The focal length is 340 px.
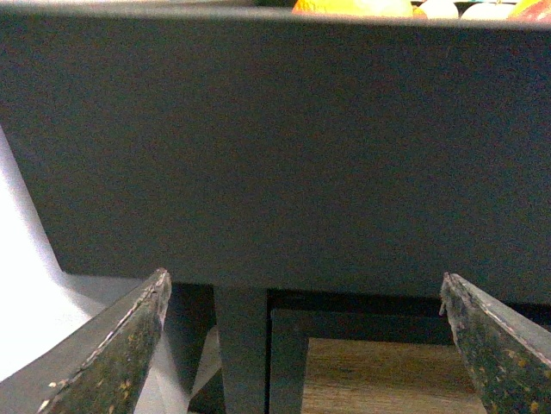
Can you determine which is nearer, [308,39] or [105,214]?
[308,39]

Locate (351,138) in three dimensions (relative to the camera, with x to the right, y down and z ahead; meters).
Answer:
(0.044, -0.042, 0.199)

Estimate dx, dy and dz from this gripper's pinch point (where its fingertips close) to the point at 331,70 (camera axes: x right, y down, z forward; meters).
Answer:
(0.020, -0.095, 0.078)

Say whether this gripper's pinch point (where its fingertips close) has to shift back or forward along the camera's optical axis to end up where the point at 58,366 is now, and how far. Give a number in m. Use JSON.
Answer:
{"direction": "back", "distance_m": 0.039}

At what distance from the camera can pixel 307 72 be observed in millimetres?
180

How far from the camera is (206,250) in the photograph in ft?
0.80

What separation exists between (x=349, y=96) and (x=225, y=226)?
0.374 ft

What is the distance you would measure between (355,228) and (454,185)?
66 mm

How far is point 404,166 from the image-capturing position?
0.21 meters

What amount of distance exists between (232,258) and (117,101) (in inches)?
4.90

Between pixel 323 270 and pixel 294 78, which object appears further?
pixel 323 270

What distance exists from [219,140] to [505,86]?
0.519ft

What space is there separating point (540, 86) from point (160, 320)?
21.3 centimetres

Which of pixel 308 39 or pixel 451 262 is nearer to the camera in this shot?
pixel 308 39

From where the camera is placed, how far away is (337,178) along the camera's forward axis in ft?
0.69

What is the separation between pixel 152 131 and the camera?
20.1 cm

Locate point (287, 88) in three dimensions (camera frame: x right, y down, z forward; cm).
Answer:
(0.7, -6.6, 18.5)

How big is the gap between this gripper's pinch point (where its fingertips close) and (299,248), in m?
0.14

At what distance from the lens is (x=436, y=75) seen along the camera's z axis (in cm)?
17.9

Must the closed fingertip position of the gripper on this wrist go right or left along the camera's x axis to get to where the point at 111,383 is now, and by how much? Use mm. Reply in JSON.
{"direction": "left", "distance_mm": 43}

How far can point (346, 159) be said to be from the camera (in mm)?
206

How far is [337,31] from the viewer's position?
16.9 cm

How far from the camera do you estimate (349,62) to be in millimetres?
177

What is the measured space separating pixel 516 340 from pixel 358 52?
0.15m

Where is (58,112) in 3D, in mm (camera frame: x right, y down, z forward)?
(-125, -56, 197)
